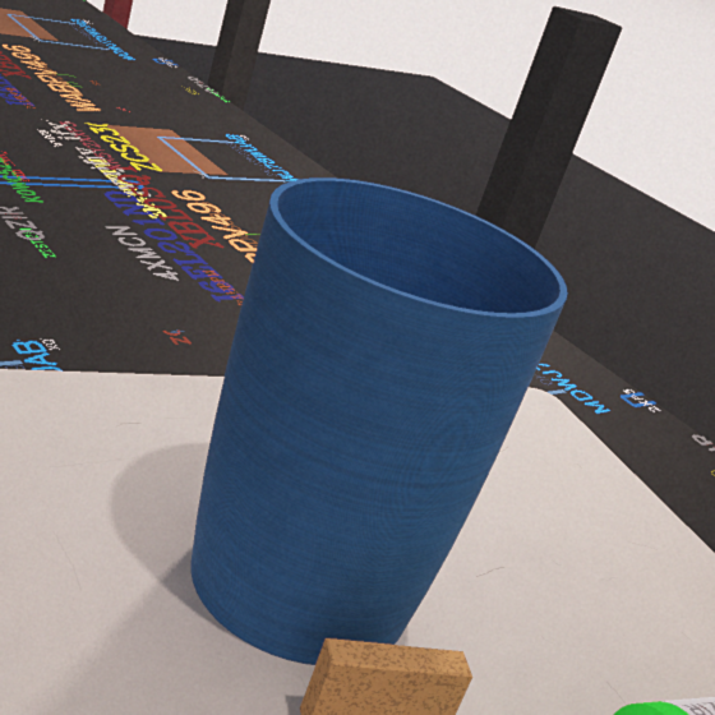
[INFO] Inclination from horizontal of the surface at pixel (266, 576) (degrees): 85
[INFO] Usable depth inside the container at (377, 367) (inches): 6.5
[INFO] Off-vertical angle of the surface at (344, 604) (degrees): 5
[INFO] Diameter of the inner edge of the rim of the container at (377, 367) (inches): 4.4
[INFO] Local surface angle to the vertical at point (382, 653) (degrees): 90
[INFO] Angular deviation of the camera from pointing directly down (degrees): 65
